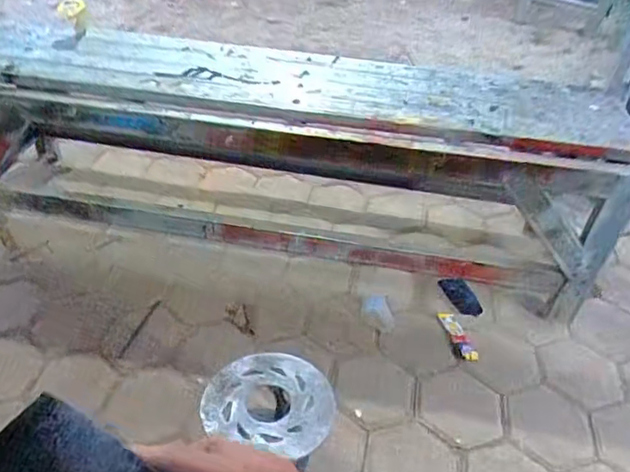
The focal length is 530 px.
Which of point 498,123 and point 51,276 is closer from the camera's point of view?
point 498,123

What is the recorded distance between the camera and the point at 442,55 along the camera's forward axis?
2320 millimetres

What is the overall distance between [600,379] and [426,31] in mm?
1541

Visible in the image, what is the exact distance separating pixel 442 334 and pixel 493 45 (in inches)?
62.27

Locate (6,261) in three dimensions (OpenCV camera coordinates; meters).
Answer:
(-0.935, 0.078, 1.586)

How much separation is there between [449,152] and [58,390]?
3.459 ft

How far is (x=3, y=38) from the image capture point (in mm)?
1366

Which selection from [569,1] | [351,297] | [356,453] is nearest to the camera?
[356,453]

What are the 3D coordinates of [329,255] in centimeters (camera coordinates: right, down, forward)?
(3.9, 5.4, 146.0)

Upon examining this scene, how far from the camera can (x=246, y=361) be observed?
102.6cm

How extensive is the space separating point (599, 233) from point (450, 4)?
1.378 metres

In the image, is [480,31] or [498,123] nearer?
[498,123]

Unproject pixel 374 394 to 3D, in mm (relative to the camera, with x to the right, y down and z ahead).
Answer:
(140, 375, 1281)

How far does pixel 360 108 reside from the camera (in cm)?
120.1

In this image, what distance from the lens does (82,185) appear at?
6.123 ft

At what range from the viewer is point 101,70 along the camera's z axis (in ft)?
4.346

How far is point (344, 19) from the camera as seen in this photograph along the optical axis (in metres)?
2.294

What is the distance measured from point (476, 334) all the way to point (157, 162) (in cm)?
116.0

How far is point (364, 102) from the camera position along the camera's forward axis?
120.5cm

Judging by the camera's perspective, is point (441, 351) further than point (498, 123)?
Yes

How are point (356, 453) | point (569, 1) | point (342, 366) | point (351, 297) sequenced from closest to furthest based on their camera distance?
1. point (356, 453)
2. point (342, 366)
3. point (351, 297)
4. point (569, 1)

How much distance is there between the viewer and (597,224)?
1234 mm

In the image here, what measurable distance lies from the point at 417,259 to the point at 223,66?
693 mm
